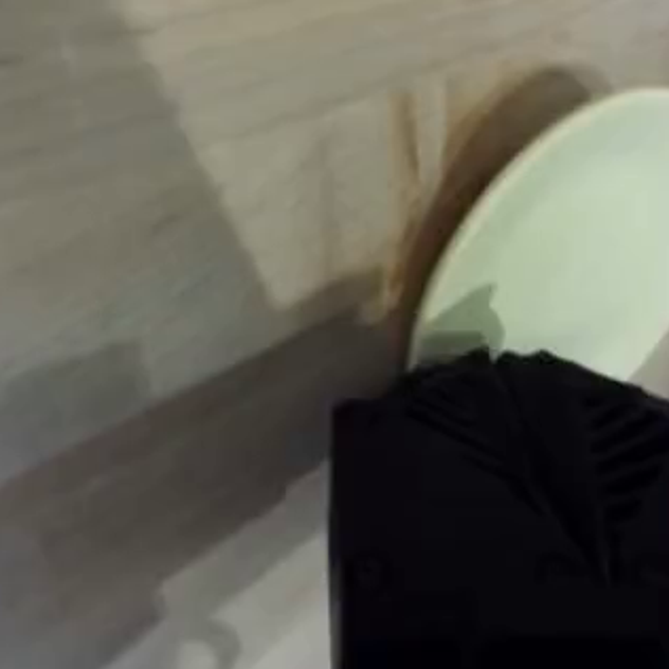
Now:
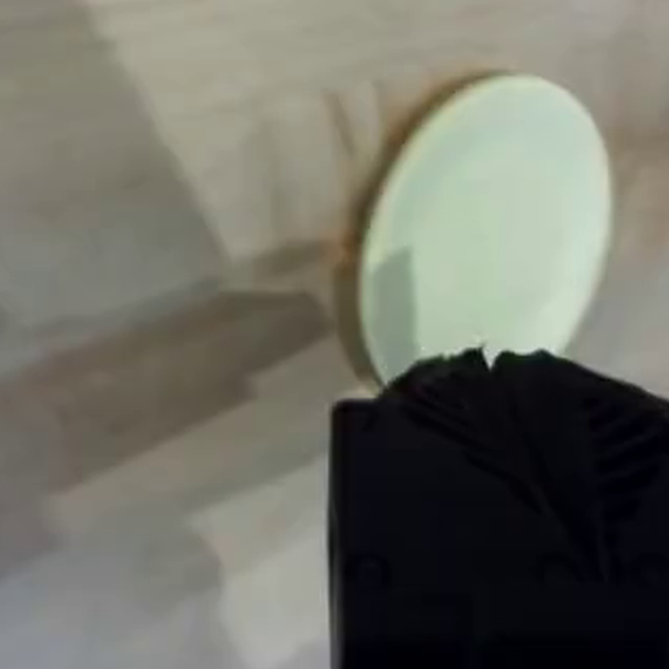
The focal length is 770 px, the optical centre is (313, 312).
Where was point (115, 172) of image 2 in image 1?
[144, 207]
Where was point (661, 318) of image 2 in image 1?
hidden
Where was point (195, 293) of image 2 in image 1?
[230, 355]
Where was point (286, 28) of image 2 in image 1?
[362, 6]
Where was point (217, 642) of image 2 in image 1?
out of view
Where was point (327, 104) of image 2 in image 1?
[394, 106]
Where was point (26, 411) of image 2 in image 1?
[13, 539]
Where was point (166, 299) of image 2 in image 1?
[195, 368]
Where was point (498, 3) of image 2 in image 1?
out of view
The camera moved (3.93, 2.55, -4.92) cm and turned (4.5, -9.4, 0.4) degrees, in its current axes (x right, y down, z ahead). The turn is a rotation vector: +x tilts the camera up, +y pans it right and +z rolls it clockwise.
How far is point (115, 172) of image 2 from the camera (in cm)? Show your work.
Match in image 1: (144, 207)
Lens distortion: small
Without the rotation = (144, 207) rotated by (-4.5, 9.4, -0.4) degrees = (273, 271)
Disparity in x = 273 - 115 = 158 px
Pixels from centre = 273 - 313 = -40 px
Depth = (focal length × move right - pixels from centre × move ahead) / disparity = (770 × 3.93 - (-40) × (-4.92)) / 158 = (3026.1 - 196.8) / 158 = 2829.3 / 158 = 17.9 cm
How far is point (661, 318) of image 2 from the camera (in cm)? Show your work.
Match in image 1: hidden, so can't triangulate
Depth by eye ≈ 34.6 cm
